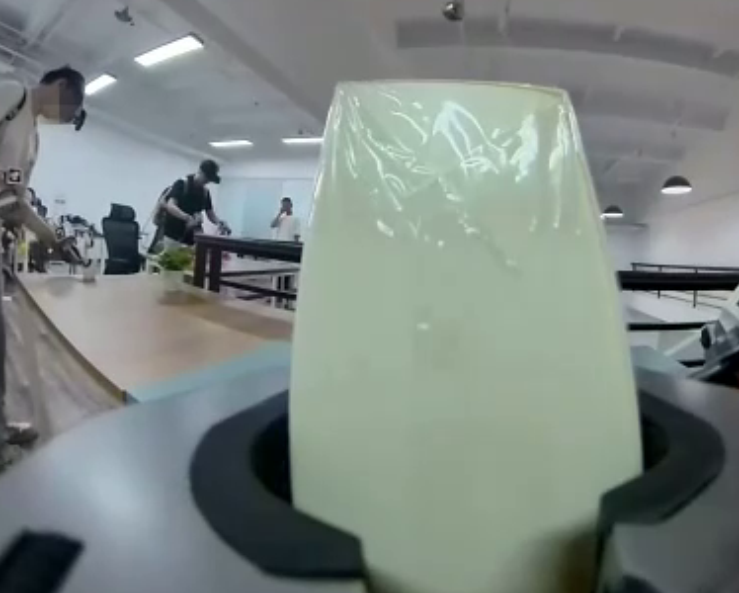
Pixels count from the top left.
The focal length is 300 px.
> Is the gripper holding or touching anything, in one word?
Unclear
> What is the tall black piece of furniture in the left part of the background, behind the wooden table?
It is a black office chair.
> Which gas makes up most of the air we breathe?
Nitrogen
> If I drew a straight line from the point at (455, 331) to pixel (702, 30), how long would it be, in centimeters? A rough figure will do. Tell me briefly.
approx 455 cm
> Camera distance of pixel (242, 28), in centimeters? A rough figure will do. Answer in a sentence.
That's 136 cm.
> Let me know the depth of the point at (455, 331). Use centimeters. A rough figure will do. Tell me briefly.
Estimated at 7 cm.
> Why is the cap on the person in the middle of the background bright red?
The cap isn't red; it is black.
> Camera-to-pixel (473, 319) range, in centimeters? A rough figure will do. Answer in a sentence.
I'd say 7 cm.
